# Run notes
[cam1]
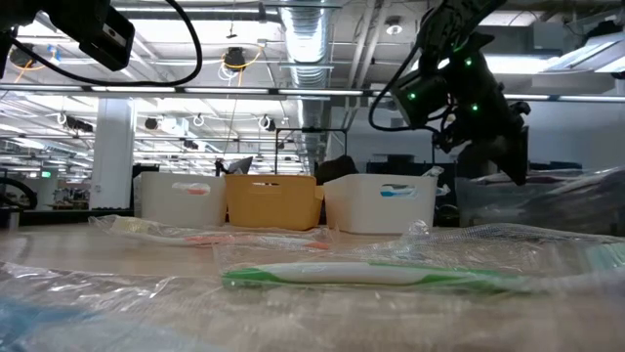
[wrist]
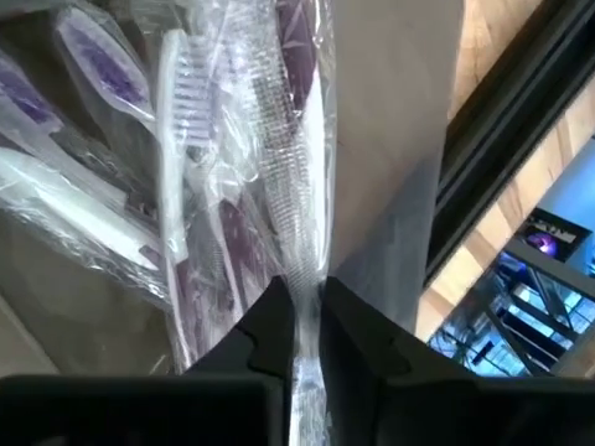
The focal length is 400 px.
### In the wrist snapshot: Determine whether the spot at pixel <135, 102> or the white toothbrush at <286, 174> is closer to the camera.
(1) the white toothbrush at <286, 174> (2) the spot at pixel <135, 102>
1

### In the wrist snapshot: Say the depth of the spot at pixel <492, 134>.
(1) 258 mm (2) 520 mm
1

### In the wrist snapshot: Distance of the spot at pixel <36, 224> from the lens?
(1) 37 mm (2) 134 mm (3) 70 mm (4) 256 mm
2

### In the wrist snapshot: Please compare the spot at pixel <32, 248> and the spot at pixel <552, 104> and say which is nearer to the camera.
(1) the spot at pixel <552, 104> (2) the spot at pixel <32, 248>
2

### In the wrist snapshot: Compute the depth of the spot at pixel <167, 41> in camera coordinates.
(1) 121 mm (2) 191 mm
1

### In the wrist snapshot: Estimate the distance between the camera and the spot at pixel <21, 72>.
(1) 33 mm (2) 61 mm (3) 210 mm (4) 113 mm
4

